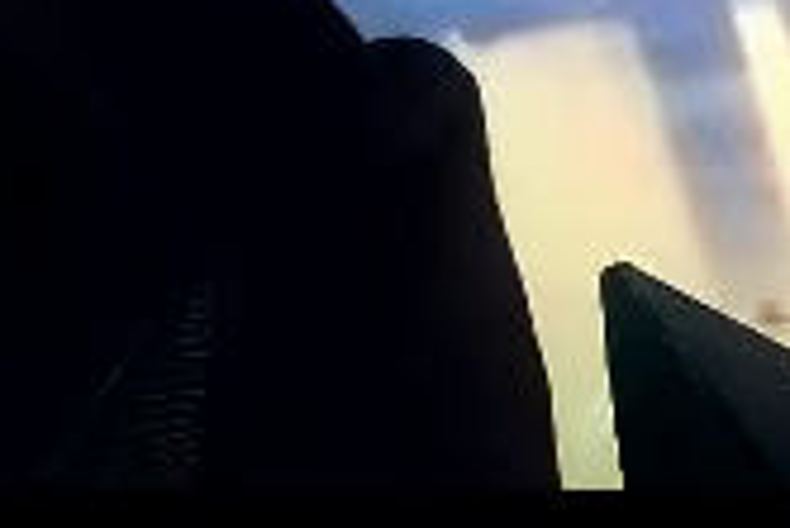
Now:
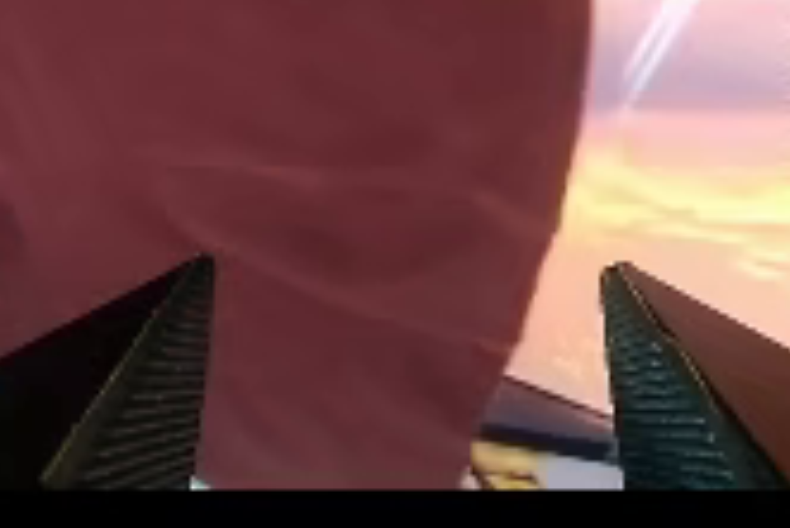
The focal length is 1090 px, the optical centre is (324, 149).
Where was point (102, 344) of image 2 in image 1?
on the gripper
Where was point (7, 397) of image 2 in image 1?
on the gripper
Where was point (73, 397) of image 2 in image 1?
on the gripper
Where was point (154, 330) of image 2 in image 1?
on the gripper
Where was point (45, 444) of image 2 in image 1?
on the gripper
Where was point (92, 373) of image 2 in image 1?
on the gripper
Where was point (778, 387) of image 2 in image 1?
on the gripper
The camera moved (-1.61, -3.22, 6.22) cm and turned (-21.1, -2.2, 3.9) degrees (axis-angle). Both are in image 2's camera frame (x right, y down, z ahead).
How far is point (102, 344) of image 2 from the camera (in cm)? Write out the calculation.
Match in image 1: it moves with the camera, so can't triangulate
Depth ~ 14.0 cm
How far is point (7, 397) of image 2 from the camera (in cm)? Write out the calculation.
Match in image 1: it moves with the camera, so can't triangulate
Depth ~ 12.2 cm
